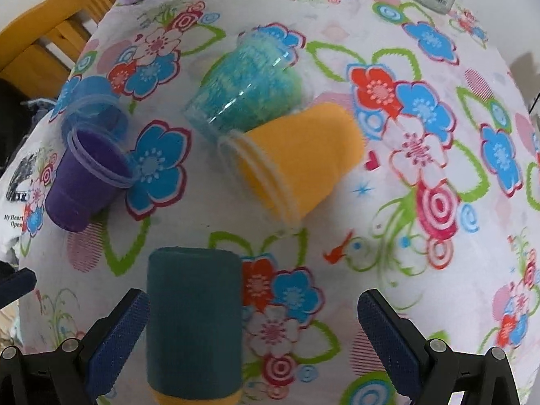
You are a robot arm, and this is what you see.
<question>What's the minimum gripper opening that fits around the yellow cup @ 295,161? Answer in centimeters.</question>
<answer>5.6 centimetres</answer>
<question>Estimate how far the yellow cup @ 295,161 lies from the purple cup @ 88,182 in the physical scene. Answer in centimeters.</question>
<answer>15.2 centimetres</answer>
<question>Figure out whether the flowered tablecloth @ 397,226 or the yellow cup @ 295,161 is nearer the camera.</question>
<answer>the yellow cup</answer>
